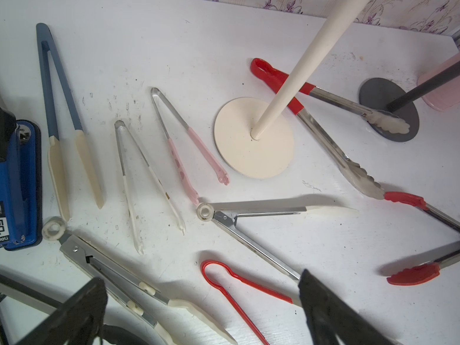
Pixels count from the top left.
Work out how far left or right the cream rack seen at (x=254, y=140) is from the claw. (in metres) Right 0.08m.
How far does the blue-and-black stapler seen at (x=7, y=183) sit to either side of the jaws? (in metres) Left 0.21m.
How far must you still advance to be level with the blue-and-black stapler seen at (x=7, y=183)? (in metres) 0.12m.
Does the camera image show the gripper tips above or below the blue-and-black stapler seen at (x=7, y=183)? Below.
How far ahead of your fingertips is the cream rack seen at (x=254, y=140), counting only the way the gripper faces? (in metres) 0.25m.
